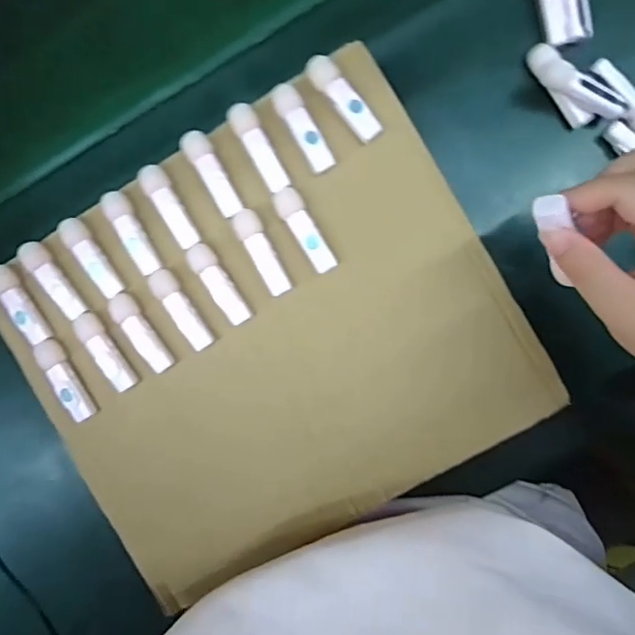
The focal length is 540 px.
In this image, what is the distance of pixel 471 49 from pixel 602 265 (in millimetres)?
233

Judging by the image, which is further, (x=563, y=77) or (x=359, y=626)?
(x=563, y=77)

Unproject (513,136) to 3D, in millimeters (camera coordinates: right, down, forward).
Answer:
(153, -142, 423)

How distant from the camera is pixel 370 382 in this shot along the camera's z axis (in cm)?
39.3

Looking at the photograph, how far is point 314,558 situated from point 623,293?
221 mm

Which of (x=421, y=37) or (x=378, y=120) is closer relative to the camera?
(x=378, y=120)

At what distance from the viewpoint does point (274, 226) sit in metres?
0.393

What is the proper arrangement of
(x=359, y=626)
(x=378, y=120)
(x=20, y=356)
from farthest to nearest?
1. (x=20, y=356)
2. (x=378, y=120)
3. (x=359, y=626)

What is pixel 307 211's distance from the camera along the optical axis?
1.251 ft

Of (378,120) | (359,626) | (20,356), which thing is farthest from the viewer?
(20,356)

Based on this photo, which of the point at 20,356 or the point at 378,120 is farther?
the point at 20,356

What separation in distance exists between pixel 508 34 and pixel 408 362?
26.1 centimetres

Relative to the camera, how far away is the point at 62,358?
0.411m

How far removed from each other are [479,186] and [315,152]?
0.144 metres

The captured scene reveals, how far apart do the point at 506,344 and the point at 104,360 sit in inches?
11.44

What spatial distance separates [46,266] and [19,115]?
0.533 ft

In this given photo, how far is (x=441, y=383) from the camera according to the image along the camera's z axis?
387 millimetres

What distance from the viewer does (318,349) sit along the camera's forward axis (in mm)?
398

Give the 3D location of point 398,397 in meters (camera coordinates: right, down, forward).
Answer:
(0.058, 0.058, 0.391)

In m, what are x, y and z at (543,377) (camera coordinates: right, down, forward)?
(0.158, 0.042, 0.377)

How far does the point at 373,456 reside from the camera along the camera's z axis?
1.287 ft

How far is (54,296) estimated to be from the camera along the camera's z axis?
0.401m

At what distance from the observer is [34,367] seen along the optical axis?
0.409 metres
